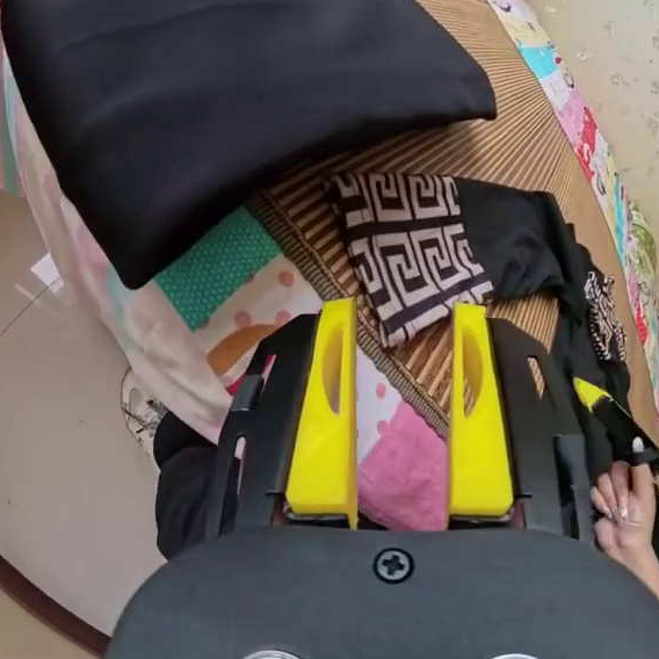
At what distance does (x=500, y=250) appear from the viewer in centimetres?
31.0

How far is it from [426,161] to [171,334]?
0.264 meters

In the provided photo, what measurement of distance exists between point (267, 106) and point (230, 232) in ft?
0.241

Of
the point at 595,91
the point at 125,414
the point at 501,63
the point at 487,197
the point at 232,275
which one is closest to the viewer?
the point at 232,275

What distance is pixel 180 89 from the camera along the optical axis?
0.106 meters

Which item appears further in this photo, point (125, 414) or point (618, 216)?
point (618, 216)

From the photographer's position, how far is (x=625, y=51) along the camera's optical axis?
68.8 centimetres

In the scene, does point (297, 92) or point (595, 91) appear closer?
point (297, 92)

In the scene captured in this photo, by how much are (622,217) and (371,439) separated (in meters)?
1.545

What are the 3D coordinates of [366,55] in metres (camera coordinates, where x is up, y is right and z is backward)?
(0.171, 0.013, -0.163)

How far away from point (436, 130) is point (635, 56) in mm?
1566

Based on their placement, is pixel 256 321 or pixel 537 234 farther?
pixel 537 234

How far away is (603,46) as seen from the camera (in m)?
0.749

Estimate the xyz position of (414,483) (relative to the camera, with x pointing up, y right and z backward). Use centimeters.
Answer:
(-11.7, 5.9, -22.7)

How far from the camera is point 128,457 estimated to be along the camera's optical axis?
0.679 meters

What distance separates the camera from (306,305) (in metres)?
0.199

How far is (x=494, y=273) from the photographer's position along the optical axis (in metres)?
0.286

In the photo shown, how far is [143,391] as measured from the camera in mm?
690

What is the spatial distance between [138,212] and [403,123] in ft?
0.502

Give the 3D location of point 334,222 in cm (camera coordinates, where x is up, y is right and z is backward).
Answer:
(7.1, 0.2, -21.5)

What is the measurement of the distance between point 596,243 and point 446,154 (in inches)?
24.29

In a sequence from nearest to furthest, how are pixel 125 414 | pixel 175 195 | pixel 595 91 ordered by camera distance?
pixel 175 195
pixel 125 414
pixel 595 91

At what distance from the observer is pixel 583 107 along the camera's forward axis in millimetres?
919
